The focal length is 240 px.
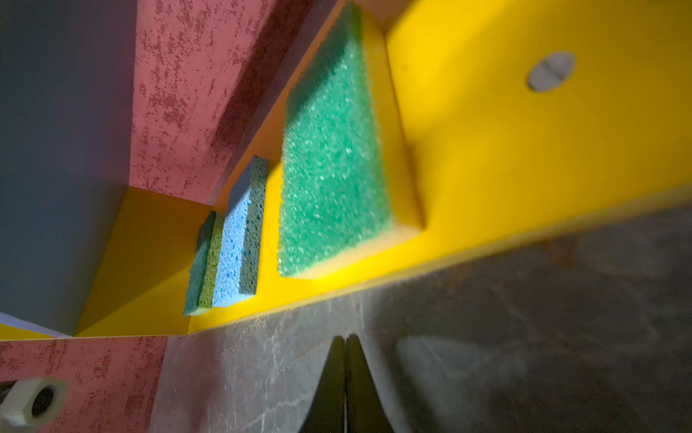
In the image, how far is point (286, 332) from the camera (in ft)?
0.53

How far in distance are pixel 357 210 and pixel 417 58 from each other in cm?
6.8

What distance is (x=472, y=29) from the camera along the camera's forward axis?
83mm

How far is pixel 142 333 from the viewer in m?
0.33

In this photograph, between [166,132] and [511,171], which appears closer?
[511,171]

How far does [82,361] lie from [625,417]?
2.755 ft

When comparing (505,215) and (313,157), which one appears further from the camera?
(313,157)

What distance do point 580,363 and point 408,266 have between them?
0.04m

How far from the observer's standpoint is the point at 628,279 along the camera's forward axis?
5.3 centimetres

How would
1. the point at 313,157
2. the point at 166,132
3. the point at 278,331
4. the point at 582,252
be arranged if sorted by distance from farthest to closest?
the point at 166,132
the point at 278,331
the point at 313,157
the point at 582,252

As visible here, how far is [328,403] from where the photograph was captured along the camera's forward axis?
0.207ft

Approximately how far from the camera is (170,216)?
397 millimetres

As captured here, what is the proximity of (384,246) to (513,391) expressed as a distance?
1.96 inches

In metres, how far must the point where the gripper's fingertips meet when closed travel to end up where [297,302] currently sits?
0.05

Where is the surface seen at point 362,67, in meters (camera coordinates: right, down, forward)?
(0.009, -0.054, 0.098)

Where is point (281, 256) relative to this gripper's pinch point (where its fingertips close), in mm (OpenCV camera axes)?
(-27, -30, 22)

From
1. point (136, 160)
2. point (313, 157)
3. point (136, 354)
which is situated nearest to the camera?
point (313, 157)

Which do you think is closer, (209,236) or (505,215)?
(505,215)

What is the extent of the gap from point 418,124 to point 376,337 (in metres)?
0.08

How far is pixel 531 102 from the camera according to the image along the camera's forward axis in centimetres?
6.4

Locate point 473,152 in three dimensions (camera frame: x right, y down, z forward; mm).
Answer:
(40, -16, 73)

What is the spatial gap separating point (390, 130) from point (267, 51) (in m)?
0.34

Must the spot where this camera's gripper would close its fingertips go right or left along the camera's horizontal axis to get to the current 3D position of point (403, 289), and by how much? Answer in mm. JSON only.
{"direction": "right", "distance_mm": 26}

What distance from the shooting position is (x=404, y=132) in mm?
98

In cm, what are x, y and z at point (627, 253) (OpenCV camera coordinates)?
(6.4, 0.9, 5.4)

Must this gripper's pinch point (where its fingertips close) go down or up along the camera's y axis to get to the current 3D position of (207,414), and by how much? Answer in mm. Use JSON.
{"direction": "down", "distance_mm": 143}

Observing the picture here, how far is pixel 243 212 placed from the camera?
0.21 meters
